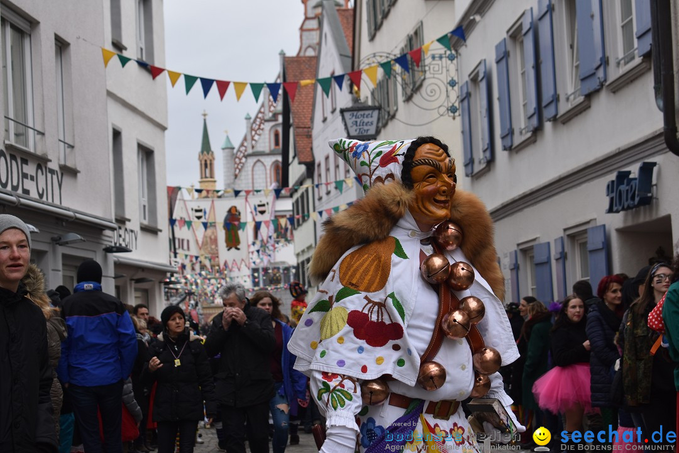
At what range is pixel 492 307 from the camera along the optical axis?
4711 mm

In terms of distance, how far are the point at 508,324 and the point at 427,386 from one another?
2.04 ft

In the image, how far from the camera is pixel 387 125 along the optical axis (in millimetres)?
28000

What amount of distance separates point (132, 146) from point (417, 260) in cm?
1600

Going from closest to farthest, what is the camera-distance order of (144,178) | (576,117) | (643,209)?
1. (643,209)
2. (576,117)
3. (144,178)

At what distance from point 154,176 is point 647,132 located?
12.8 meters

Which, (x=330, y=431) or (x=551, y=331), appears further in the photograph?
(x=551, y=331)

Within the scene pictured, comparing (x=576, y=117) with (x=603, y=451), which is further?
(x=576, y=117)

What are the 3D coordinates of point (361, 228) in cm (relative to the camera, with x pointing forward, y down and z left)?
(452, 1, -10)

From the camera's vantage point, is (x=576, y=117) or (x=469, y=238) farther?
(x=576, y=117)

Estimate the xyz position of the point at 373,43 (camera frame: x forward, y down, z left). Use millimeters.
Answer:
(29641, -5173, -953)

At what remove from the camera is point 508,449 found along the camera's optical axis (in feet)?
37.0

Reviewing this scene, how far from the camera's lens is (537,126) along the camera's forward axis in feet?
47.0

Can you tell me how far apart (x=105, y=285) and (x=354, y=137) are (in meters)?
5.36

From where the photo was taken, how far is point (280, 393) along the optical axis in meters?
10.3

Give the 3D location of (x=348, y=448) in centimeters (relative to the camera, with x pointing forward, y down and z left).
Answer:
(409, 87, -4)

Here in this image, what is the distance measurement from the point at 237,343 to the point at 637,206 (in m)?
4.46

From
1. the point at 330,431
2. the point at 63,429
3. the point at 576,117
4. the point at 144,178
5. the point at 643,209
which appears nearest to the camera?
the point at 330,431

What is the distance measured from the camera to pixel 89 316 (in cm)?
896

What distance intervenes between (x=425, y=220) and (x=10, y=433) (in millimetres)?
1972

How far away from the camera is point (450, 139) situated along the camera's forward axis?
73.9 ft

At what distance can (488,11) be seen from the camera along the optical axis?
17.2m

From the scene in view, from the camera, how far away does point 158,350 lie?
938 centimetres
